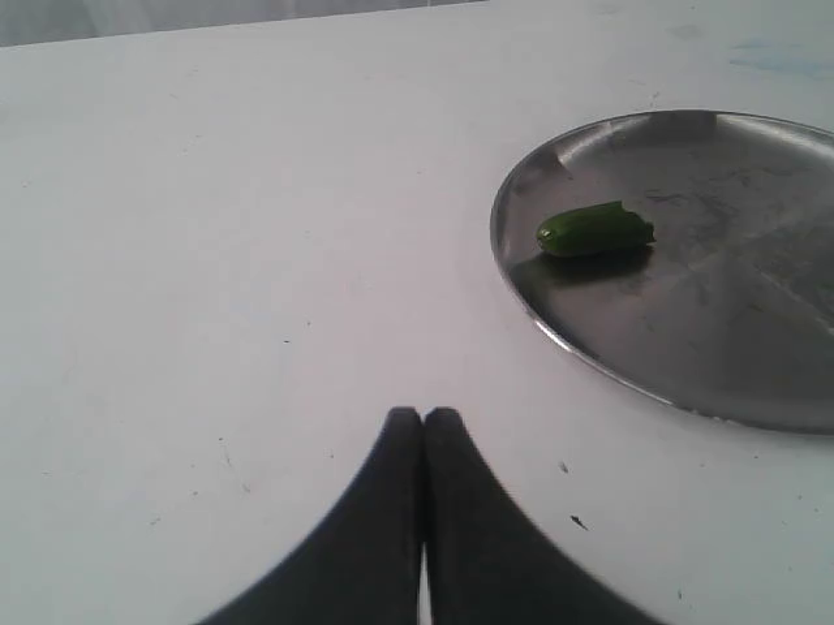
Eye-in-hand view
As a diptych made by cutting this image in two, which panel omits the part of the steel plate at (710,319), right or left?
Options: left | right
left

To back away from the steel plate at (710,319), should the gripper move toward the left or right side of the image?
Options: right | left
left

